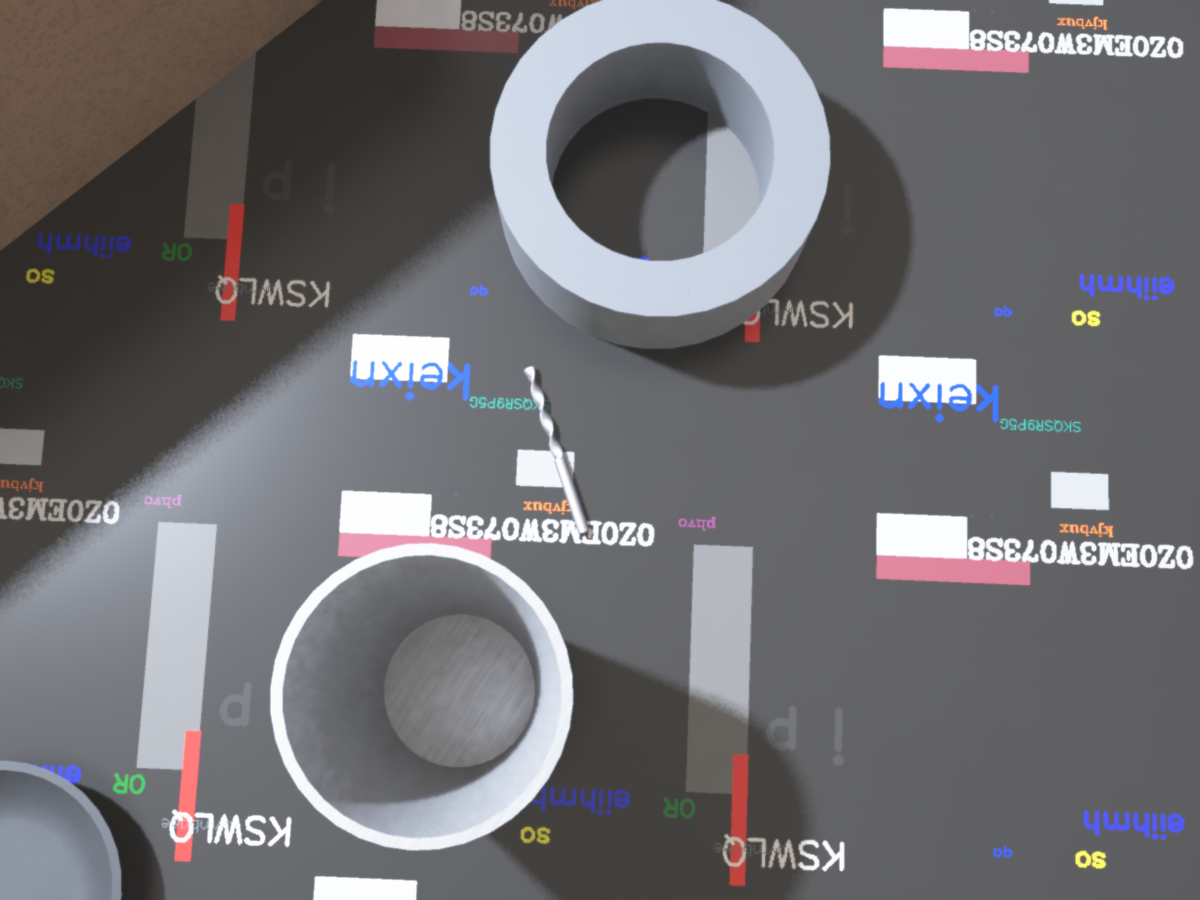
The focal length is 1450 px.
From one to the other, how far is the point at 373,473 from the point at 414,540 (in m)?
0.028

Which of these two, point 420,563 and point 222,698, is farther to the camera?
point 222,698

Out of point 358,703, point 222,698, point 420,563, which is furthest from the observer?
point 222,698

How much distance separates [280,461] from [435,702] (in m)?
0.102

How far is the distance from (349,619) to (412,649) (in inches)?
2.75

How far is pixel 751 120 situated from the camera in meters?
0.506

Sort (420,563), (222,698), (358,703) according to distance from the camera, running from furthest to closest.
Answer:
(222,698) > (358,703) > (420,563)

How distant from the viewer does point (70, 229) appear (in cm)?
52.8

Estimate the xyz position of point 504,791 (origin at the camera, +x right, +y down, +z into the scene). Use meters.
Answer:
(-0.028, 0.099, 0.419)

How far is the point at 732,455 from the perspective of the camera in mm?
515

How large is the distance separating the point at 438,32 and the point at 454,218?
0.072 metres

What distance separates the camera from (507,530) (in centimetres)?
51.1

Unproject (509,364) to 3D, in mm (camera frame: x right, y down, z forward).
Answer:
(-32, -31, 520)

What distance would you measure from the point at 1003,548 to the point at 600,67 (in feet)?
0.714

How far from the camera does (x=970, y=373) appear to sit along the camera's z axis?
0.519 metres

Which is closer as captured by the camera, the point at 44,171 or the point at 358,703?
the point at 358,703

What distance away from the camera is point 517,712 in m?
0.497

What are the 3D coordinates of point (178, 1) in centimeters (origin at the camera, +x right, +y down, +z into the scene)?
(-13.9, -14.8, 47.8)

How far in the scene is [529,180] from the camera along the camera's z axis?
1.576 ft

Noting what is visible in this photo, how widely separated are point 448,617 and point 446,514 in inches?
1.44

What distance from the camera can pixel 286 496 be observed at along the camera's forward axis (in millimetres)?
513

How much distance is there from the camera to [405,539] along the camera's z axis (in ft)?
1.675
